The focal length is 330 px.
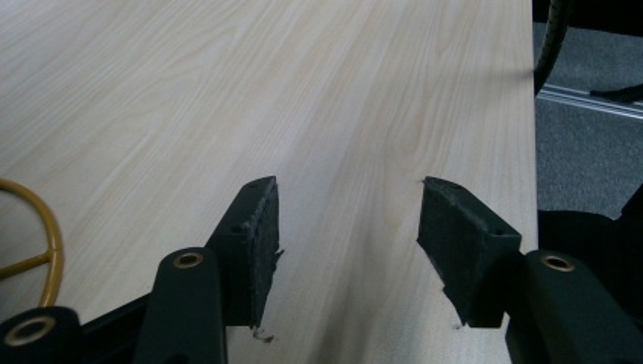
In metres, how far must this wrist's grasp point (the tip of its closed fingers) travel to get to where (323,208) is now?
0.062

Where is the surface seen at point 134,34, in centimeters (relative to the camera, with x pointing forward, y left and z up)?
(27.8, 16.0, 12.6)

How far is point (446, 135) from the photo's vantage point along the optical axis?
8.01 inches

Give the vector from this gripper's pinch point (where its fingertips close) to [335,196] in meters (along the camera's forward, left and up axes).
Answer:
(0.066, 0.002, 0.000)

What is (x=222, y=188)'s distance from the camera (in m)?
0.184

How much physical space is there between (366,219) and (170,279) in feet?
0.394

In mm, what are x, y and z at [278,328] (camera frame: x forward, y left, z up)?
(141, 19, -63)

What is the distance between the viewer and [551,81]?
1276 mm

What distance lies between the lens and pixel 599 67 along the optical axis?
1320 millimetres

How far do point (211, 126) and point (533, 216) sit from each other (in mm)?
193

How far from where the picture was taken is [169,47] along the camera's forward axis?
26.6 centimetres

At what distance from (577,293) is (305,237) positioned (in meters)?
0.120

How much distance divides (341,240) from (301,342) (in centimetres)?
5.0

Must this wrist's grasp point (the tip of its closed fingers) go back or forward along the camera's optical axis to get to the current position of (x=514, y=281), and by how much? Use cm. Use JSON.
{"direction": "back", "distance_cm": 4.0}

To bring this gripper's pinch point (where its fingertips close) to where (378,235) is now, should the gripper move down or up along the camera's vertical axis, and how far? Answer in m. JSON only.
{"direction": "down", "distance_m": 0.019}

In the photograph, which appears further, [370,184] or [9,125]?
[9,125]

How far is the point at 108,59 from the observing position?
10.15 inches

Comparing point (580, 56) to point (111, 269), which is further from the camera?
point (580, 56)

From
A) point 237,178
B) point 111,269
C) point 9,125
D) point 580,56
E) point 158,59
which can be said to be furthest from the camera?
point 580,56

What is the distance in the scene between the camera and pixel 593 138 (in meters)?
1.096

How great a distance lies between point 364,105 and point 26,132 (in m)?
0.222

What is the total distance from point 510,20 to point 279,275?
0.286 m

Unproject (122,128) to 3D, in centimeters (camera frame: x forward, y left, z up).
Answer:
(21.3, 13.0, 3.5)

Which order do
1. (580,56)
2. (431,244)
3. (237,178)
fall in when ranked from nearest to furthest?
(431,244)
(237,178)
(580,56)

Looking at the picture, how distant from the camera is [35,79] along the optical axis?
244 millimetres

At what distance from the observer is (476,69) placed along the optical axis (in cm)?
24.1
